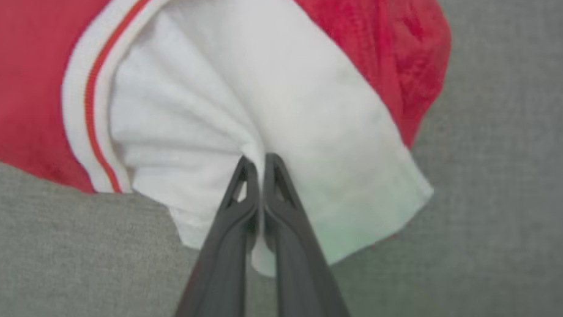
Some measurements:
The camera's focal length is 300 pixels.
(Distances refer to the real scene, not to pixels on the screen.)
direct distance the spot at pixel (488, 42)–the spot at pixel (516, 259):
9.4 cm
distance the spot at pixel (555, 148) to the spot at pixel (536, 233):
3.7 cm
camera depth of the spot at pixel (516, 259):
12.9 cm
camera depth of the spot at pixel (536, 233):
12.9 cm
